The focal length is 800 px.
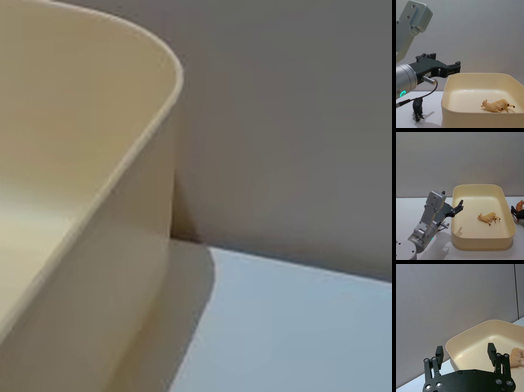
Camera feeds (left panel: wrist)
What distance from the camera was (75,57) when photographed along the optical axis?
0.929 feet

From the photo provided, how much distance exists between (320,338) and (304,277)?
0.103ft

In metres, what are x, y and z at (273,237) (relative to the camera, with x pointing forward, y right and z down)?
(0.306, 0.030, 0.016)

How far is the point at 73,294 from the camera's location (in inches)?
7.09

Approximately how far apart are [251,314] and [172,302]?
27 mm

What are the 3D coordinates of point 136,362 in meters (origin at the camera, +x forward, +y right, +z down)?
(0.252, -0.018, 0.053)

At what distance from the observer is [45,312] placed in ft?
0.54

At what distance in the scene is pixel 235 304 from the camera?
0.28 metres

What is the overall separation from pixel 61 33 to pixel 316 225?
0.11 meters

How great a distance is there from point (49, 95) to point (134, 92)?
1.41 inches

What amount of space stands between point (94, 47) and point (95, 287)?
0.360 feet

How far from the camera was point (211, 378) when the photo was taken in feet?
0.81

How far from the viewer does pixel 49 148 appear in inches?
11.85

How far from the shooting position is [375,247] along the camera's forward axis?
0.29m

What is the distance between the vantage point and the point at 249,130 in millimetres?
286

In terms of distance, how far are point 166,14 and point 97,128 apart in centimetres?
4.6

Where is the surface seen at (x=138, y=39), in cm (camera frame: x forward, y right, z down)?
(26.7, -1.7, -4.9)

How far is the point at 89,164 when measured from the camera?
29.7 centimetres
